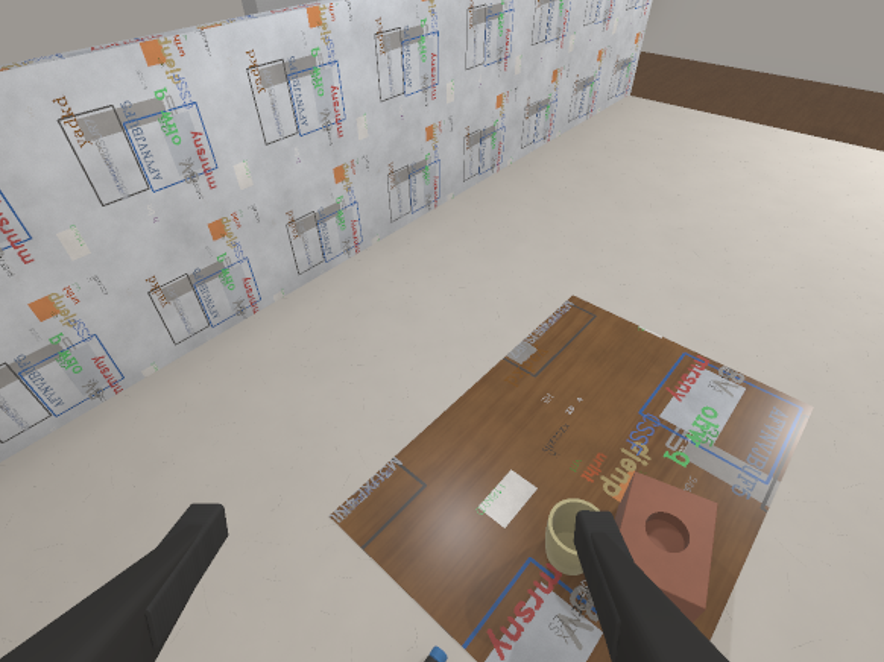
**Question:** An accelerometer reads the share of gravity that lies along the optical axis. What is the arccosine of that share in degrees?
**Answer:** 47

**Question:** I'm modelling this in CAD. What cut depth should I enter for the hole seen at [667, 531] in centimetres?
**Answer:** 1.3

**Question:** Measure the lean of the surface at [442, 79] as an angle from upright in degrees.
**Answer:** 0

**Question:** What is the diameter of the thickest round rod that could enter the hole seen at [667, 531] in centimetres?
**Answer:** 3.3

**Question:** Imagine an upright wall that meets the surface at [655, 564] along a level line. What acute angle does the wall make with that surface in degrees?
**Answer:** 90

